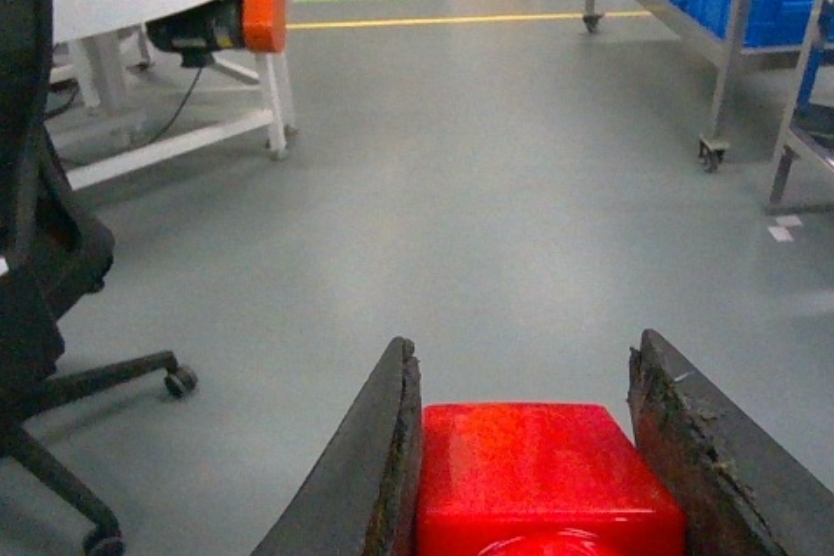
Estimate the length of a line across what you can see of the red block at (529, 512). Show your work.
Physical size ≈ 3.0 cm
Opposite edges: (418, 512), (681, 512)
Size in the image = 681 - 418 = 263 px
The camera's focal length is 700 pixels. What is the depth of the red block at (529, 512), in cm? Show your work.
Depth = focal length × physical size / size in the image = 700 × 3.0 / 263 = 8.0 cm
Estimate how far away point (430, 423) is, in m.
0.093
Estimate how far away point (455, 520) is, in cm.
7.8
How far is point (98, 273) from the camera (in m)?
1.142
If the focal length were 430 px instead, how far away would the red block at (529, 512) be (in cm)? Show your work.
Depth = focal length × physical size / size in the image = 430 × 3.0 / 263 = 4.9 cm
